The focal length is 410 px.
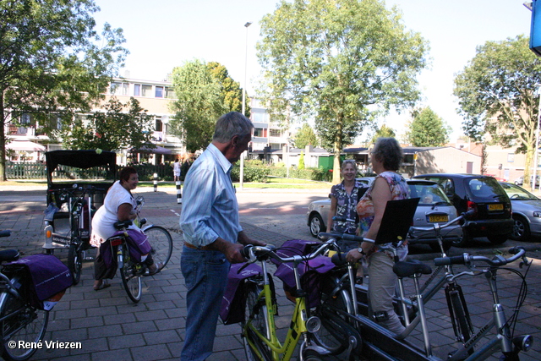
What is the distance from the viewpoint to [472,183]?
908cm

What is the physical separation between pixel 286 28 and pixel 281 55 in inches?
76.1

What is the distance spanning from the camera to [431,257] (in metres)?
7.73

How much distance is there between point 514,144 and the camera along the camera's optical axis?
116 feet

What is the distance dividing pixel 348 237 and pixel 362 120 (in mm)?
30618

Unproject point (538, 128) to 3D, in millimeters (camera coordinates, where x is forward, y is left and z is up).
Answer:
(28797, -18811, 3673)

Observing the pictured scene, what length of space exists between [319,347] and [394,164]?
1.53 meters

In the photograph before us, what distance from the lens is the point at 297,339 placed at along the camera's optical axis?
107 inches

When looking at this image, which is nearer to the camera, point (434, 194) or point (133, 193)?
point (434, 194)

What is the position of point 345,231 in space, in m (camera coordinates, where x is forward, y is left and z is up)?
(5.18, -0.94, -0.64)

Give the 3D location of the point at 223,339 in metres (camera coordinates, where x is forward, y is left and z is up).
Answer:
(3.94, 0.45, -1.52)

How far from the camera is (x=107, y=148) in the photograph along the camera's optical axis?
1014 inches

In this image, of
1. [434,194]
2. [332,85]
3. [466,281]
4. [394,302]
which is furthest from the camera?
[332,85]

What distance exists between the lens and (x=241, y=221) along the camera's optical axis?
12.0 meters

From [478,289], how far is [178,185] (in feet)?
38.4

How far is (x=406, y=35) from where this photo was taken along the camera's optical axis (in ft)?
98.8

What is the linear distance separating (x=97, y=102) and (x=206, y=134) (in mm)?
13677

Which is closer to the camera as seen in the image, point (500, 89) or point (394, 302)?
point (394, 302)

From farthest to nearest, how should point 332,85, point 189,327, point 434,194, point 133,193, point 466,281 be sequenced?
point 332,85 → point 133,193 → point 434,194 → point 466,281 → point 189,327

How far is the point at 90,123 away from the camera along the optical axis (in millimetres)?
27406

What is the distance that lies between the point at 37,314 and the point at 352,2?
97.8 ft

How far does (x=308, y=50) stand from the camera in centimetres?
2928

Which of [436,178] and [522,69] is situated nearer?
[436,178]
